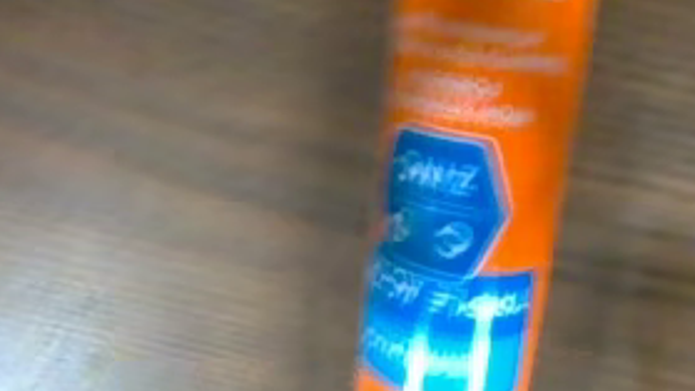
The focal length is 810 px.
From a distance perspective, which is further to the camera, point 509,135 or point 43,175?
point 43,175

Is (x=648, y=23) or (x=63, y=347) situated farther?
(x=63, y=347)

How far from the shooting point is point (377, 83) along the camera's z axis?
133 mm

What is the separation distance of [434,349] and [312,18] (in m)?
0.058

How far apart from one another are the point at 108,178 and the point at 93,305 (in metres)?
0.025

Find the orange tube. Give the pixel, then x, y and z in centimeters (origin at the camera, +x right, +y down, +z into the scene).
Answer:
(457,197), at (1.4, 0.0, 10.3)

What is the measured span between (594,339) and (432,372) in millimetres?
43

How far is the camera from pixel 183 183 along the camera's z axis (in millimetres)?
146

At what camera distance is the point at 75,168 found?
0.491ft

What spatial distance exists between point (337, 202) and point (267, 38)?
30 mm

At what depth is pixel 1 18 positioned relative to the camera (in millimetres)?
144

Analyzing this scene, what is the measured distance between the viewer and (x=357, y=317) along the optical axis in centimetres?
14.7

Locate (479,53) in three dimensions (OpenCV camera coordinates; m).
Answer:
(0.016, -0.017, 0.098)

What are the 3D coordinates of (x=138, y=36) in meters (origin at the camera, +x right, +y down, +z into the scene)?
(-0.035, -0.027, 0.140)

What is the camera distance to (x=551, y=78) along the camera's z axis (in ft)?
0.328

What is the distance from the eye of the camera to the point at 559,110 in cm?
10.2

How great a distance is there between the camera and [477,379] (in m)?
0.110

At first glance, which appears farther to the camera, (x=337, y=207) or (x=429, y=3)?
(x=337, y=207)
